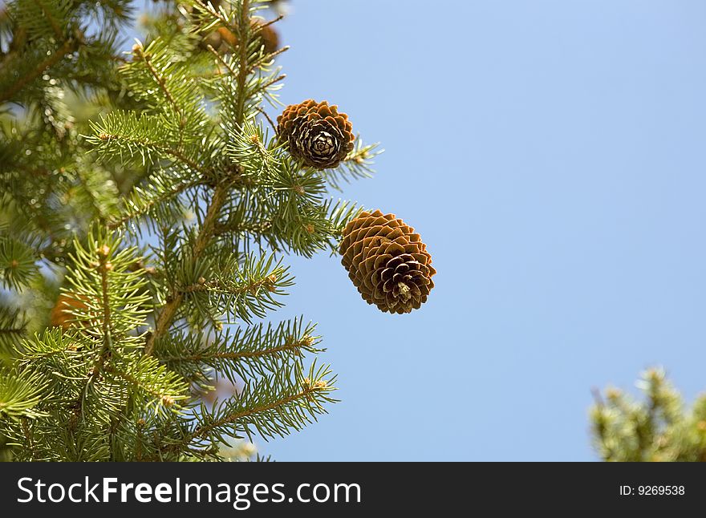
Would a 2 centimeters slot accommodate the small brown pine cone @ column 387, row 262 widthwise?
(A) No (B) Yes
A
